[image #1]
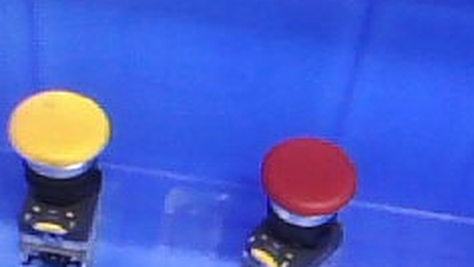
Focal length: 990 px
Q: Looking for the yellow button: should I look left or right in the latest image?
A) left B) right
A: A)
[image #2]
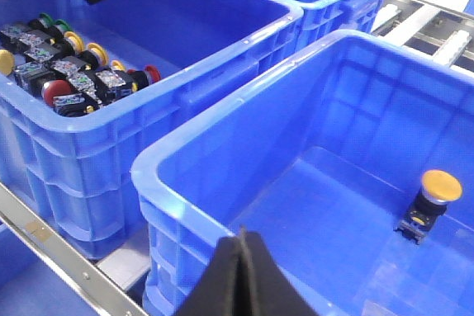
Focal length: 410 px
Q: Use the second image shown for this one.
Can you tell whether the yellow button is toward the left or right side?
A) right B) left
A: A)
